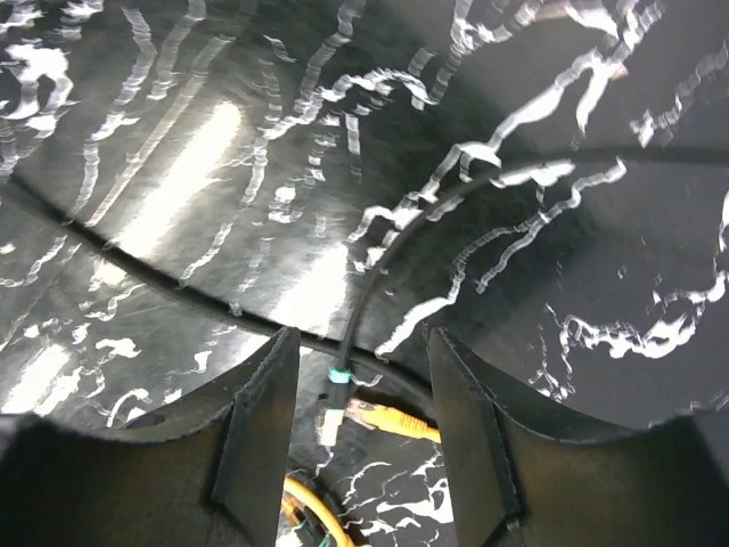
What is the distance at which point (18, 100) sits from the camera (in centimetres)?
22.6

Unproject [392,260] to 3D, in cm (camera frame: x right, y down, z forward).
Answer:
(1.2, -0.9, 23.0)

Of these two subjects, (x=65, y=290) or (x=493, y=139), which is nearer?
(x=493, y=139)

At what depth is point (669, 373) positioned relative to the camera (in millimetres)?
231

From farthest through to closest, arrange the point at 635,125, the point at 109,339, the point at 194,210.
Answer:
the point at 109,339 > the point at 194,210 > the point at 635,125

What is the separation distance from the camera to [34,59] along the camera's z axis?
22.0cm

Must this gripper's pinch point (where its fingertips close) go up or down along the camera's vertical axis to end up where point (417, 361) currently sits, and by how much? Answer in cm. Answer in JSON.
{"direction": "down", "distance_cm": 2.6}

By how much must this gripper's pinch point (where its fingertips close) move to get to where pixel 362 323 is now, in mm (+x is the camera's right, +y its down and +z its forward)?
(-2, 4, 90)

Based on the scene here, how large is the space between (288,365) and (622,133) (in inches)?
7.33

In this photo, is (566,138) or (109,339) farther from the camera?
(109,339)

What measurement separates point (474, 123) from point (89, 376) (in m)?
0.257

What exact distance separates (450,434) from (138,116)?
0.213 m

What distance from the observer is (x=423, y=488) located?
260 millimetres

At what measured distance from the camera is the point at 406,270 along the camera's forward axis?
0.755 feet

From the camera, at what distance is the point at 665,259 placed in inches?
8.59

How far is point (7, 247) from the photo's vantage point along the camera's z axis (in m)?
0.245

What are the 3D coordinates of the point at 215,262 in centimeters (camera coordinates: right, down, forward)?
(-8.2, -0.8, 23.8)

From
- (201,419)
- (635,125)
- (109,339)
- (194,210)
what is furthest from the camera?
(109,339)

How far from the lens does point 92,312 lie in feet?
0.823

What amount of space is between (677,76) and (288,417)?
220 mm

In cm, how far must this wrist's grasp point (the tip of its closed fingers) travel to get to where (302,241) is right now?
9.6

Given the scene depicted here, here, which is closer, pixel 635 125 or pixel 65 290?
pixel 635 125

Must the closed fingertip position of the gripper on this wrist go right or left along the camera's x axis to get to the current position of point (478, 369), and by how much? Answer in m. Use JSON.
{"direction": "right", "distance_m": 0.027}

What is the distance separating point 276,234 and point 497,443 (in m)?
0.180

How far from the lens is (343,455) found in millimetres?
259

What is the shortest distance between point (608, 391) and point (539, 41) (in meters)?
0.179

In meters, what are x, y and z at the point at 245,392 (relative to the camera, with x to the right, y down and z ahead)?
(-0.025, 0.023, 0.090)
